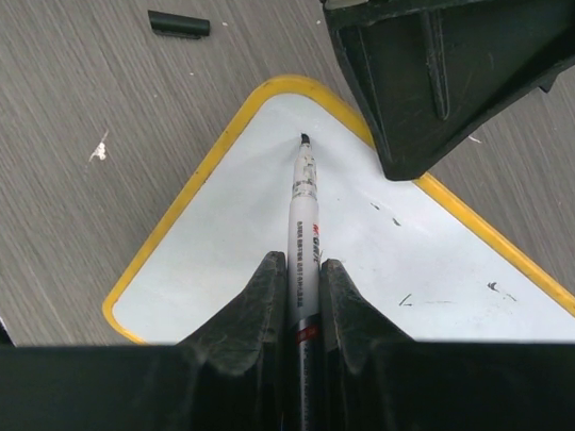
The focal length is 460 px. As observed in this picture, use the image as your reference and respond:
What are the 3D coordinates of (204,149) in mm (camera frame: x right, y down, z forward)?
(-58, -47, 333)

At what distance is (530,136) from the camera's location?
40.4 cm

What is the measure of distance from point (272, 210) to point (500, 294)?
105 mm

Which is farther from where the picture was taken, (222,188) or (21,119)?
(21,119)

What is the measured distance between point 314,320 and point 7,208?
0.856 feet

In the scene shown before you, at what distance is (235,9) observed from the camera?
1.120 feet

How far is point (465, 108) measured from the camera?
0.136 meters

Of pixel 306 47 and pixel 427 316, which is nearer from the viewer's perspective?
pixel 427 316

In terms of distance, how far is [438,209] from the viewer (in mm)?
176

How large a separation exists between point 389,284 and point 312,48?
0.220 meters

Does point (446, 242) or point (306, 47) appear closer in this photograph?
point (446, 242)

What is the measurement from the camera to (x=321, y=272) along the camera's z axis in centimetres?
13.3

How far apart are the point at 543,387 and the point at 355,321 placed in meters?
0.061

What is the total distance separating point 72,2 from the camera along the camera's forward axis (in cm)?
31.4

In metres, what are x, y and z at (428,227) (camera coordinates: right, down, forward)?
(0.057, 0.005, 0.182)

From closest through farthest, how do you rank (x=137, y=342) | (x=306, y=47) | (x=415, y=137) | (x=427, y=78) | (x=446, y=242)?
(x=427, y=78)
(x=415, y=137)
(x=446, y=242)
(x=137, y=342)
(x=306, y=47)

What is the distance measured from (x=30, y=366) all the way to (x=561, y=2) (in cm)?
12.4

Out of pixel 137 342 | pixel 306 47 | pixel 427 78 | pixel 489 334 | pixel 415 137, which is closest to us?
pixel 427 78

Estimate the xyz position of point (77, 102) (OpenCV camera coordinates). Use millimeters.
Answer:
(-139, -75, 313)

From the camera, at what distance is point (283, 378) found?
0.361 ft

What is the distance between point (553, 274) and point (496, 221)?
0.078 m

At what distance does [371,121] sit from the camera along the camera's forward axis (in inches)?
5.70

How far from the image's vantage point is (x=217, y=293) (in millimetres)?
243
